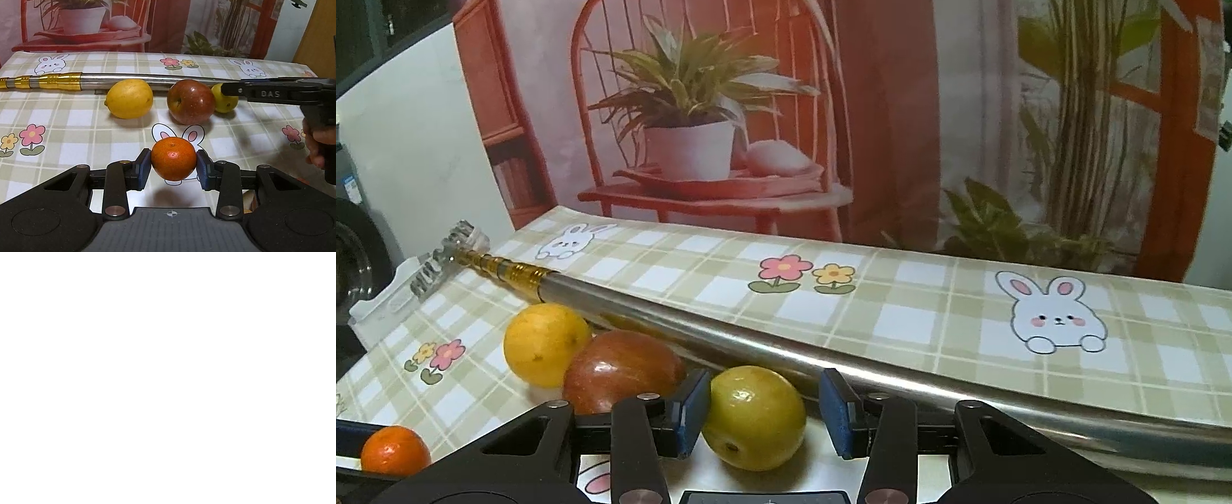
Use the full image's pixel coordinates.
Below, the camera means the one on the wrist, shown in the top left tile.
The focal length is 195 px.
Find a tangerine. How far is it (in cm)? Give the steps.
Position in the image: (173, 158)
Opposite edges: (173, 136), (173, 181)
Span in pixels = 181 − 136 = 45 px
True span ≈ 3.3 cm
Distance from the camera = focal length × true span ÷ span in pixels = 195 × 3.3 ÷ 45 = 14.3 cm
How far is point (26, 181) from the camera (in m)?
0.166
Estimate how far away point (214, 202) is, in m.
0.194
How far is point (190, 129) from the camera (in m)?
0.271
